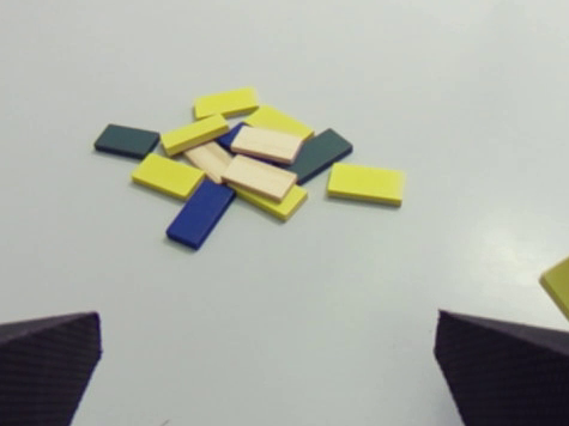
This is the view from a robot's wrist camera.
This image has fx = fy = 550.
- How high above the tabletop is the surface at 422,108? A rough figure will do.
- About 0 millimeters
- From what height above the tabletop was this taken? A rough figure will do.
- About 235 millimeters
